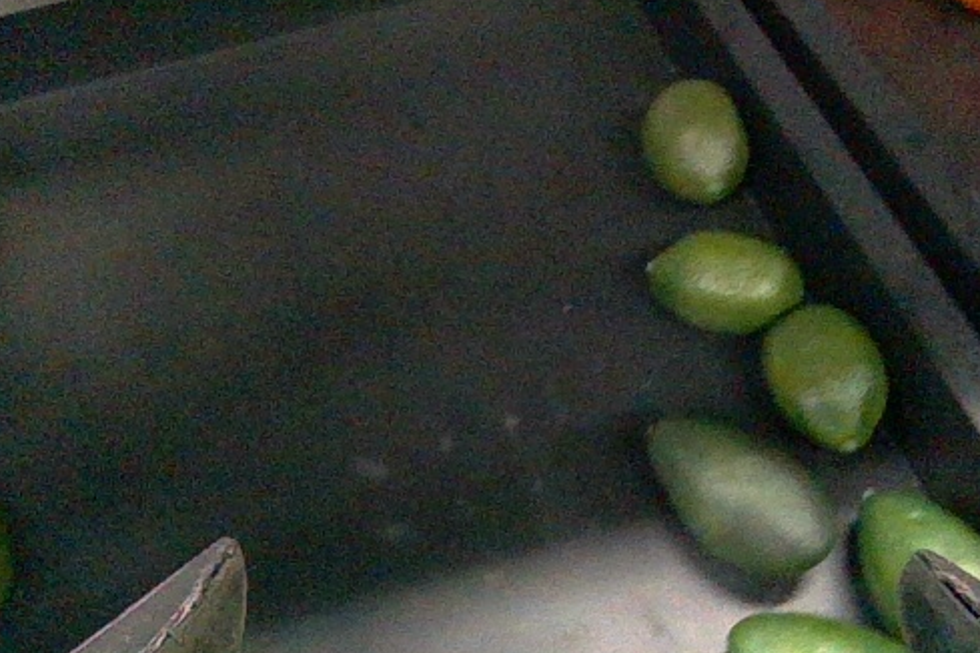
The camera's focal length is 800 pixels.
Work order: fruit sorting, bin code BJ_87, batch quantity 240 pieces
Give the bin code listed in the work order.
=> The bin code is BJ_87.
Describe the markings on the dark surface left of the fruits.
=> A few small, pale smudges.
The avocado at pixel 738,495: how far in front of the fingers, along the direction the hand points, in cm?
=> The forward offset of the avocado at pixel 738,495 from the gripper's fingertips along the tool axis is 20.5 cm.
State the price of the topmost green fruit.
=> Can't tell from the photo.
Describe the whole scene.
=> Several green fruits lie on a dark surface, mostly along the right side, with a brightly lit patch near the bottom. The tips of two gripper fingers show at the lower left and lower right. The picture is dim and grainy.
